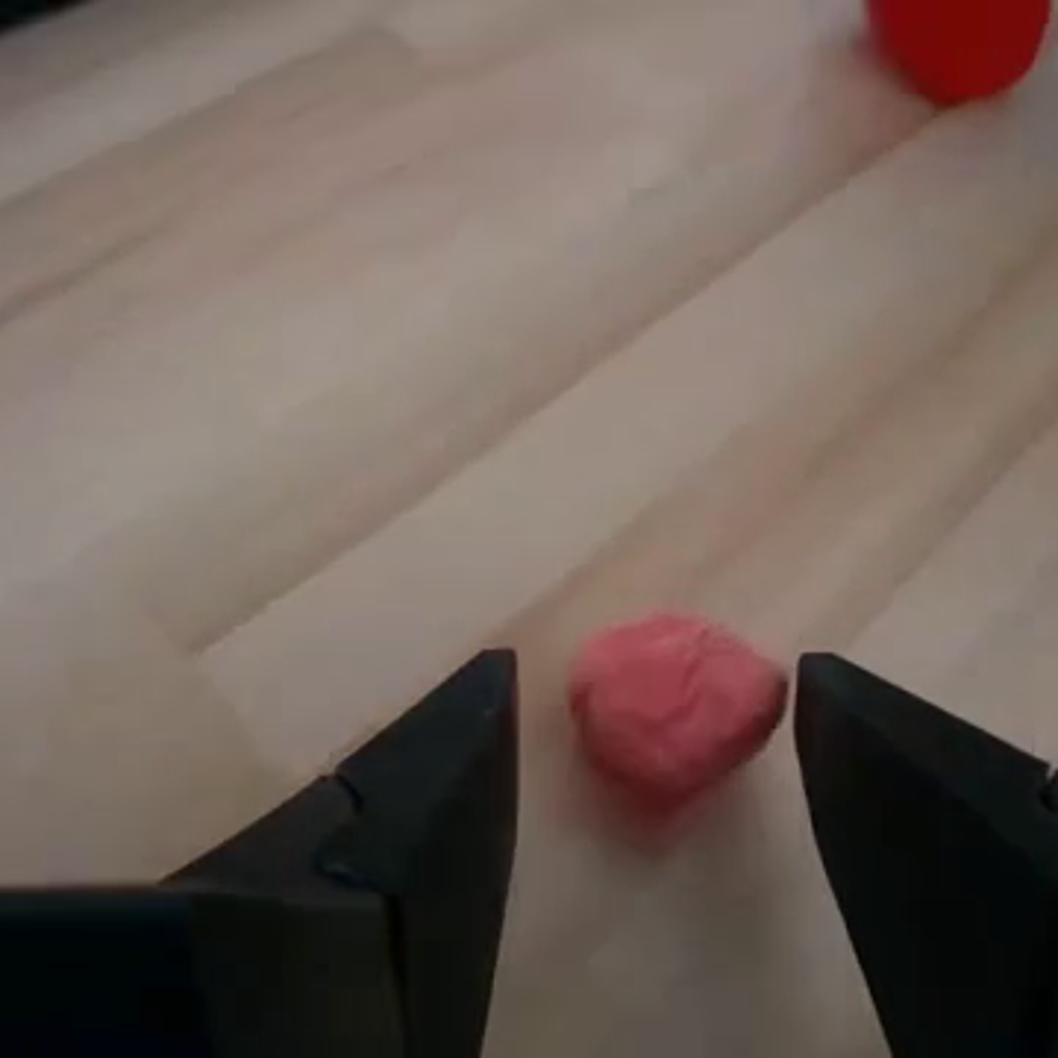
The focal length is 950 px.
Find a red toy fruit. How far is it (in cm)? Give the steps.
Pixel: (985, 54)
Endpoints: (886, 52), (1035, 52)
Span in pixels = 1035 - 886 = 149 px
Physical span ≈ 3.0 cm
Distance from the camera = focal length * physical span / span in pixels = 950 * 3.0 / 149 = 19.1 cm
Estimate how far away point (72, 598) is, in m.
0.125
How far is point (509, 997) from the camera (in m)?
0.106
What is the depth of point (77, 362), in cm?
14.4
